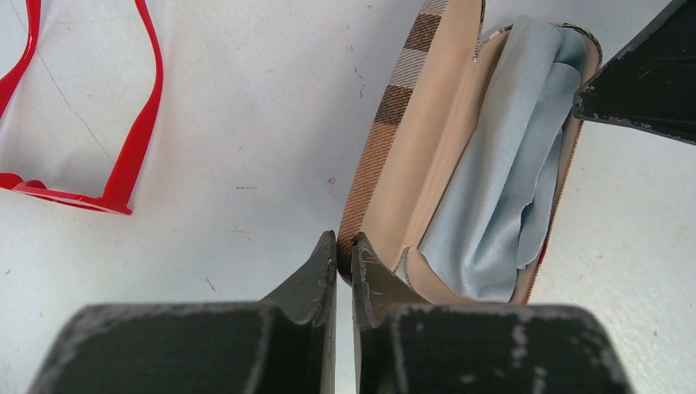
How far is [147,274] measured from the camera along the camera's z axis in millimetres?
241

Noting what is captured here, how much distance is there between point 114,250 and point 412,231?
211 mm

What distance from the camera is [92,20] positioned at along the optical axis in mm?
275

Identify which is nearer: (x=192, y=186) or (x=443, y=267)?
(x=443, y=267)

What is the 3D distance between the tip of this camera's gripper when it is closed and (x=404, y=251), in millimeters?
49

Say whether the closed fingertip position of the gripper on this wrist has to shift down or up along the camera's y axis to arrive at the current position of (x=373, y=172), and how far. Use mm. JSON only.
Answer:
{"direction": "up", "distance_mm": 27}

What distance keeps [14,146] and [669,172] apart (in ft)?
1.457

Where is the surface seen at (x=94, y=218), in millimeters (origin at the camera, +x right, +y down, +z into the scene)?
(-186, 15, 255)

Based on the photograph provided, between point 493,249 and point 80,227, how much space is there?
0.283 metres

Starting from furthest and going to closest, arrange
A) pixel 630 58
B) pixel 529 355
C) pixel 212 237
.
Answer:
1. pixel 212 237
2. pixel 630 58
3. pixel 529 355

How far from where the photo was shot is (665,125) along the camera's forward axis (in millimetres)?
130

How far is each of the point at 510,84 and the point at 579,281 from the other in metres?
0.108

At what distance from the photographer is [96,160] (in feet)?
0.854

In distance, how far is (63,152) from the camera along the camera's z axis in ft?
0.879

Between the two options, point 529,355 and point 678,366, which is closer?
point 529,355

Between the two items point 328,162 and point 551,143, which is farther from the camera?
point 328,162

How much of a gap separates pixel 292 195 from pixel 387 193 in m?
0.091

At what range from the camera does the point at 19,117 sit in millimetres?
281

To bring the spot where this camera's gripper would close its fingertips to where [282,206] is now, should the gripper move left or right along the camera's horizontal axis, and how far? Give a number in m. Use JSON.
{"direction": "left", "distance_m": 0.041}

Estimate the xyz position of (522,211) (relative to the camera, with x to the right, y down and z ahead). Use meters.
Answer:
(0.089, 0.007, 0.180)

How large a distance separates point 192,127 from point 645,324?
28.9cm

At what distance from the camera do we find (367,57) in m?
0.221

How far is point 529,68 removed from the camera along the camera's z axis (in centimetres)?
17.6

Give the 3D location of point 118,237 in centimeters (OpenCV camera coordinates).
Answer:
(-16.5, 2.8, 24.9)

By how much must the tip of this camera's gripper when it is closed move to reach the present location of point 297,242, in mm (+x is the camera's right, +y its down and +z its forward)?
(-31, 10, 70)

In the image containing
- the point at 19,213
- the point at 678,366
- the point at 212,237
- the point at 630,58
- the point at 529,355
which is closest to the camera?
the point at 529,355

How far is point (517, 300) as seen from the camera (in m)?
0.184
